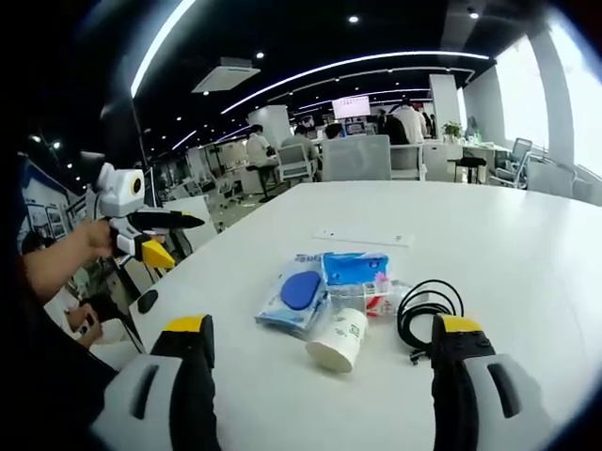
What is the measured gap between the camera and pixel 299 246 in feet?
1.96

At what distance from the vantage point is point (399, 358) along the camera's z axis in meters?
0.24

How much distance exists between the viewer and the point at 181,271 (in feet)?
1.92

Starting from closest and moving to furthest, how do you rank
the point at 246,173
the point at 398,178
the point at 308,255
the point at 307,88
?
the point at 308,255
the point at 398,178
the point at 246,173
the point at 307,88

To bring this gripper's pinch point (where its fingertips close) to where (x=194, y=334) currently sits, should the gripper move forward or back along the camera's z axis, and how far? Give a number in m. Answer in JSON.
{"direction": "back", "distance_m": 0.053}

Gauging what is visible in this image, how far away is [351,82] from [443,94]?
2.67 meters

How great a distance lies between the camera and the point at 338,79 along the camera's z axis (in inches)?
168.89

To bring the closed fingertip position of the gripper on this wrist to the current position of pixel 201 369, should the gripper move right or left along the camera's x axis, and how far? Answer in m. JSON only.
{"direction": "left", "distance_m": 0.060}

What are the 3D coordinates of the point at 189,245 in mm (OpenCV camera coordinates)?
(-1423, 179, 1851)

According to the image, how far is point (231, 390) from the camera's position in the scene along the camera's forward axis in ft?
0.73

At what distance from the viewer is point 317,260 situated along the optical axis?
47.6 centimetres

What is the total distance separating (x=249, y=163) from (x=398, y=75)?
466.5 centimetres

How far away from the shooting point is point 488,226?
1.553 feet

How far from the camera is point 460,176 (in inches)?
92.93

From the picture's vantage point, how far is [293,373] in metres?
0.25

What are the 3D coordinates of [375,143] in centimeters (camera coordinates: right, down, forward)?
(35.4, -53.9, 113.0)

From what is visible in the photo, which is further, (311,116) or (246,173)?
(246,173)

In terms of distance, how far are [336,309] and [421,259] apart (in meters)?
0.25

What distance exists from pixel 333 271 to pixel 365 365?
0.19 metres

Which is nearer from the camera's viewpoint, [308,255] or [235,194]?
[308,255]

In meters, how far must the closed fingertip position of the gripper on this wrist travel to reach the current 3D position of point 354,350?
0.15

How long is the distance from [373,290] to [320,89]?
6312 mm

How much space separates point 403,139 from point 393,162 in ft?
0.87

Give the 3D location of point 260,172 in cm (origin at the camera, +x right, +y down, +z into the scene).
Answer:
(-120.3, -116.5, 382.9)

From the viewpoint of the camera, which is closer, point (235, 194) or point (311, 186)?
point (311, 186)

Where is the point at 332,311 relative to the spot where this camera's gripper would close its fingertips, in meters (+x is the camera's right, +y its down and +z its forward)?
(0.014, 0.103, 0.234)

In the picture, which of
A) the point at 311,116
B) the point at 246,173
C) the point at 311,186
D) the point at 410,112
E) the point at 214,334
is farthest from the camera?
the point at 246,173
